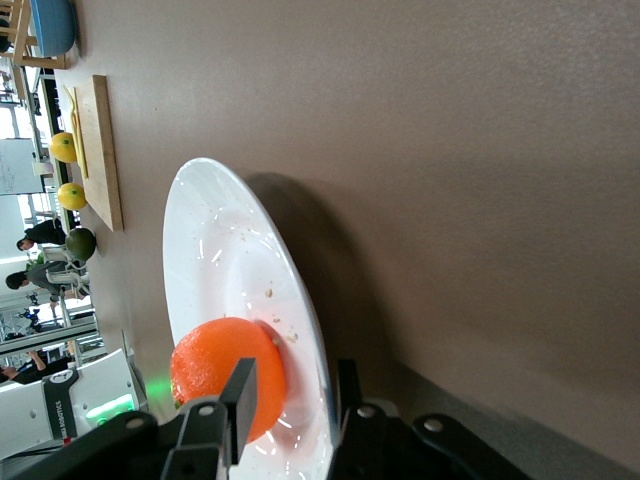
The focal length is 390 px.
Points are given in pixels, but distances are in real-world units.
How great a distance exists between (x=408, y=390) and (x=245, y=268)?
0.429 feet

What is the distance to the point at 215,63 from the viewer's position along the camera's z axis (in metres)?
0.258

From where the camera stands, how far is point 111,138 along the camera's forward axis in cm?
58.6

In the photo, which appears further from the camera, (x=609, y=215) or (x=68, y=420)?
(x=68, y=420)

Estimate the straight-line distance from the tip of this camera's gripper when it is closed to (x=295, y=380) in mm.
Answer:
50

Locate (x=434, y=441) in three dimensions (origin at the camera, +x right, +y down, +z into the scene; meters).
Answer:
(0.030, 0.053, 0.102)

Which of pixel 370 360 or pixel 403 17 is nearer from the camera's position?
pixel 403 17

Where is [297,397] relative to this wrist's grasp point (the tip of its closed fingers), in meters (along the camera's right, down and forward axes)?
(-0.003, 0.025, 0.047)

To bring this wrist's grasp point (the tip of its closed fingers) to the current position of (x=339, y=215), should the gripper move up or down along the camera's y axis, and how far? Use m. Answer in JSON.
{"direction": "up", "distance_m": 0.072}

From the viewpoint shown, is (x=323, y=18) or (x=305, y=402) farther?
(x=305, y=402)

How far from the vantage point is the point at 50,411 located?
0.675m

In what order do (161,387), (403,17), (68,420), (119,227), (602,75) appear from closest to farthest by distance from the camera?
(602,75), (403,17), (161,387), (119,227), (68,420)

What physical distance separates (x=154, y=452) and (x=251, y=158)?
0.561 feet

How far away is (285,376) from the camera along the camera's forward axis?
21.9 centimetres

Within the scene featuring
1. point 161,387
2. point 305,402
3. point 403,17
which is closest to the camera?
point 403,17

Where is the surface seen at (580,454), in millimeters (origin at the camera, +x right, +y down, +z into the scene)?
(73, 60, 108)

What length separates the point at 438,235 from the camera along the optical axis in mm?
136

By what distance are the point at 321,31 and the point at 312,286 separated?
12.0 cm

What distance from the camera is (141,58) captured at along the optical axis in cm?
39.8

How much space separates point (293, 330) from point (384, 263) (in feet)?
0.245

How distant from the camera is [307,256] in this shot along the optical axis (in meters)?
0.202

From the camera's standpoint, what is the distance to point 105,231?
32.04 inches

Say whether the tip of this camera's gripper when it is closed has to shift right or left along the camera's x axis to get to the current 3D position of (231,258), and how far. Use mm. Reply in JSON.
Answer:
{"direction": "left", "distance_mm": 51}

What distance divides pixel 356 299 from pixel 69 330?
4.926ft

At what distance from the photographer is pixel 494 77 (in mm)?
112

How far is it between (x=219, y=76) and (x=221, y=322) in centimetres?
16.1

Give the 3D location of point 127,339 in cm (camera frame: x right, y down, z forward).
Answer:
(-40.2, 20.1, 79.2)
